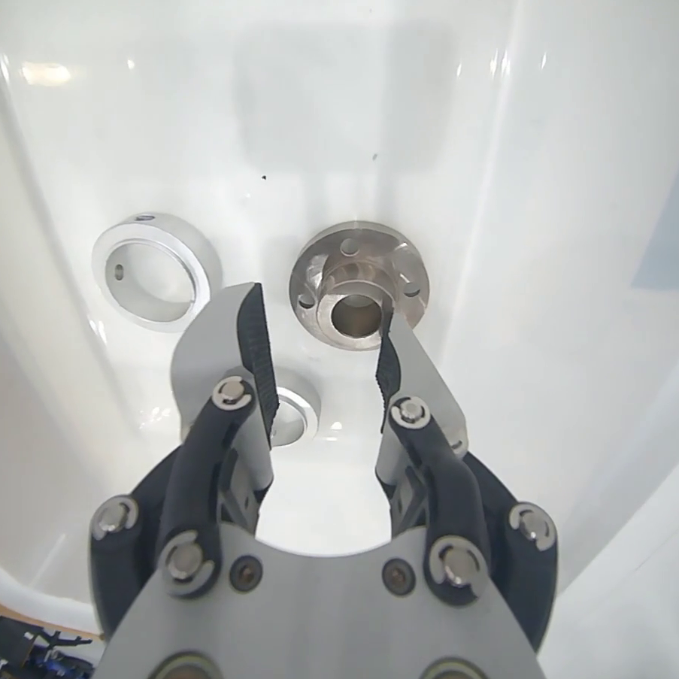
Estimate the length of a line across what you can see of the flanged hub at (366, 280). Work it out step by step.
Physical size ≈ 5.4 cm
Opposite edges: (298, 318), (417, 252)
Size in the image = √((417 - 298)² + (318 - 252)²) = 136 px
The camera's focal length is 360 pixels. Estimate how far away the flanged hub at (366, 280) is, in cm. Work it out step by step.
Distance from the camera = focal length · physical size / size in the image = 360 · 5.4 / 136 = 14.3 cm
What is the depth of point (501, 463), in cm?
20.8
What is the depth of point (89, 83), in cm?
11.8
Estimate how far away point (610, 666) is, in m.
1.929
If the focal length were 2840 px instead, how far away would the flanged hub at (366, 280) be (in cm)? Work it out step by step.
Distance from the camera = focal length · physical size / size in the image = 2840 · 5.4 / 136 = 112.8 cm
